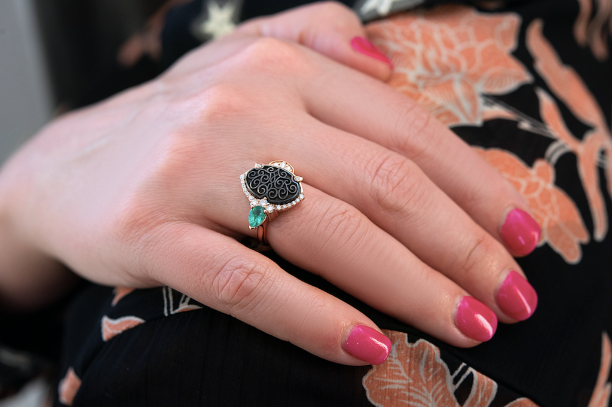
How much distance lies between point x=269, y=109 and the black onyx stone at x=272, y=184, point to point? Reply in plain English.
My estimate is 2.7 cm.

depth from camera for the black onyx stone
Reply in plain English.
It's roughly 14.4 cm from the lens.

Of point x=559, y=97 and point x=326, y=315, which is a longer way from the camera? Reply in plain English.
Looks like point x=559, y=97.

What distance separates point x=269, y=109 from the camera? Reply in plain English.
Its depth is about 15.9 cm.

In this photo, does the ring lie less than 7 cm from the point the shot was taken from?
No.

